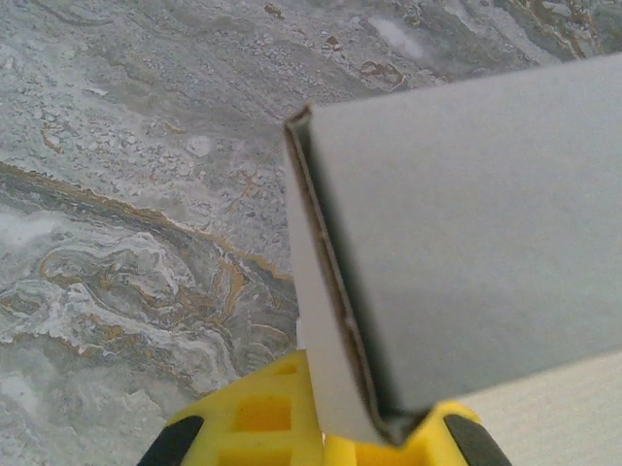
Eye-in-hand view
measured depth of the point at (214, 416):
6 centimetres
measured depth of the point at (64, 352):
14 centimetres
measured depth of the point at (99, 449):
13 centimetres
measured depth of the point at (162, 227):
16 centimetres
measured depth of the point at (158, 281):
15 centimetres
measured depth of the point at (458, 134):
6 centimetres
